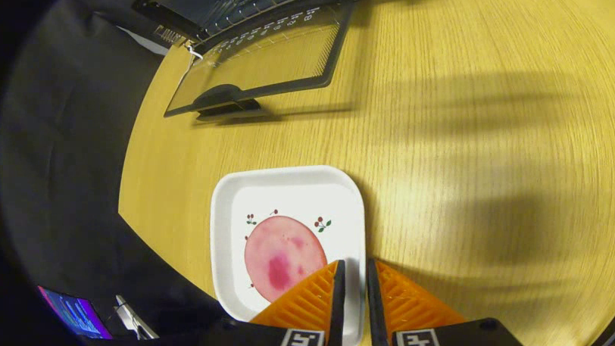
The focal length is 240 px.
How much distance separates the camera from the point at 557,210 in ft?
0.29

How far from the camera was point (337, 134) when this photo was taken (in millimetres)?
184

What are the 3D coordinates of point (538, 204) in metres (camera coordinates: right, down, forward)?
(0.138, 0.026, 0.098)

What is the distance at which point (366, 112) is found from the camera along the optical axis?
173 mm

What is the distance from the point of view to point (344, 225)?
0.16m

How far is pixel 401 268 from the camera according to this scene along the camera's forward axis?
0.14 m

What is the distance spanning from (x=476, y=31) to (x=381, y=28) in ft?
0.29

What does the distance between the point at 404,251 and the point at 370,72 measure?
0.521 ft

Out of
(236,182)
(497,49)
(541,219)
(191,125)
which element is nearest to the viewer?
(541,219)

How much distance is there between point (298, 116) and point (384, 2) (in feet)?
0.55

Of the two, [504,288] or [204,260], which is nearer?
[504,288]

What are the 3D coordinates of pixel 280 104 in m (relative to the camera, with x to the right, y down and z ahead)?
(-0.028, -0.074, 0.224)

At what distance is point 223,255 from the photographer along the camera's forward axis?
20.4cm

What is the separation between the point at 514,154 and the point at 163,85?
66.4 centimetres

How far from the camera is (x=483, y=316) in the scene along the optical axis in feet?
0.33

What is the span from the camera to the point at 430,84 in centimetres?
14.9

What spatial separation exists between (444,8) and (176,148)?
395 mm

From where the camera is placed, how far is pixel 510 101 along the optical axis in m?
0.12

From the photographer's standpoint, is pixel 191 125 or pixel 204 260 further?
pixel 191 125

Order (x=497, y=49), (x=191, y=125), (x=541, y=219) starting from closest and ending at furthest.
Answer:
1. (x=541, y=219)
2. (x=497, y=49)
3. (x=191, y=125)

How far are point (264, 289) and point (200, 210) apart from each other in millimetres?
135

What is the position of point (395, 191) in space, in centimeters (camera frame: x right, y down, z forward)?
(5.7, 1.5, 15.3)

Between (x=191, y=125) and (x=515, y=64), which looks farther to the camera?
(x=191, y=125)
